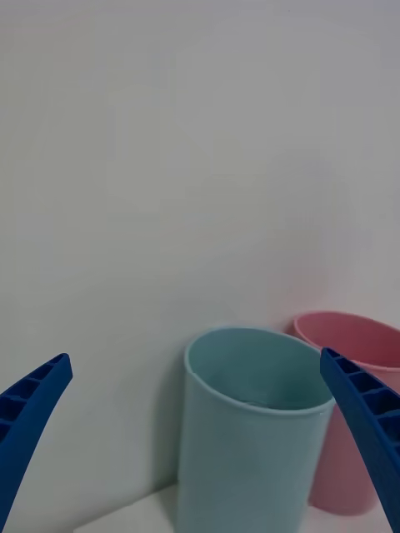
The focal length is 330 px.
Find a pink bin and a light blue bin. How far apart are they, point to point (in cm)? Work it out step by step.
Pink bin: at (345, 333), depth ≈ 51.3 cm
Light blue bin: at (251, 450), depth ≈ 28.8 cm
Gap in the image plane ≈ 19.3 cm
Depth gap = 51.3 - 28.8 = 22.5 cm
Straight-line distance = √(gap in the image plane² + depth gap²) = √(19.3² + 22.5²) = 29.6 cm
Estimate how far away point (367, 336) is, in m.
0.499
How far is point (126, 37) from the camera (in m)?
0.283
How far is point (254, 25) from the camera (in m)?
0.341
